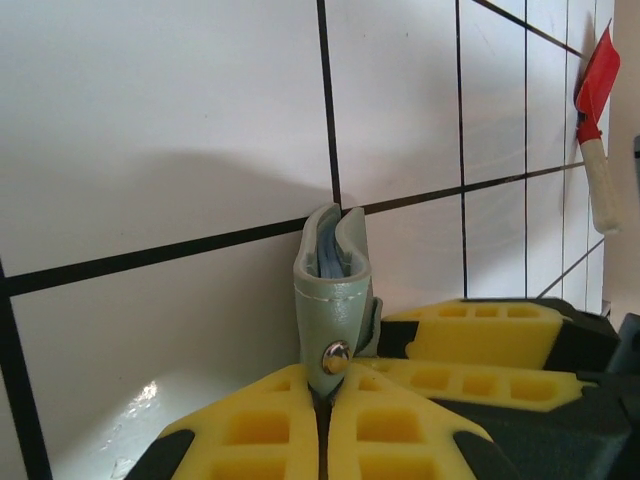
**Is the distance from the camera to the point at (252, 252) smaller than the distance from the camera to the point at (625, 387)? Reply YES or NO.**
NO

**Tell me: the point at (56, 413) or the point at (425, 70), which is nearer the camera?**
In the depth comparison of the point at (56, 413) and the point at (425, 70), the closer one is the point at (56, 413).

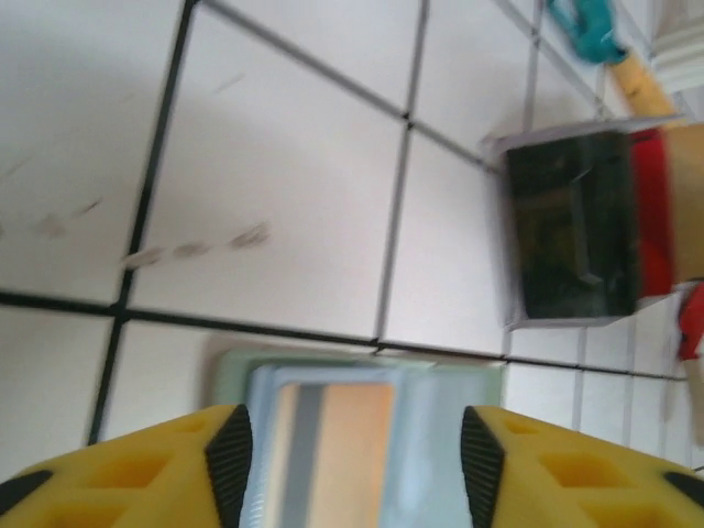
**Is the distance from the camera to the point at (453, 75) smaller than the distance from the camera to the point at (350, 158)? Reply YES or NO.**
NO

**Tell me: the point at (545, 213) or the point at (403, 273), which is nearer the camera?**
In the depth comparison of the point at (545, 213) and the point at (403, 273), the closer one is the point at (403, 273).

